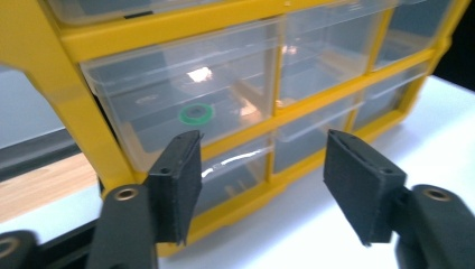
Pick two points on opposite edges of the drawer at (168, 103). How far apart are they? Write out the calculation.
True size ≈ 11.4 cm
Edges: (107, 118), (273, 79)
Size in the image = √((273 - 107)² + (118 - 79)²) = 171 px
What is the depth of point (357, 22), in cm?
20.1
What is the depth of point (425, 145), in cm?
33.8
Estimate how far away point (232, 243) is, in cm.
24.9
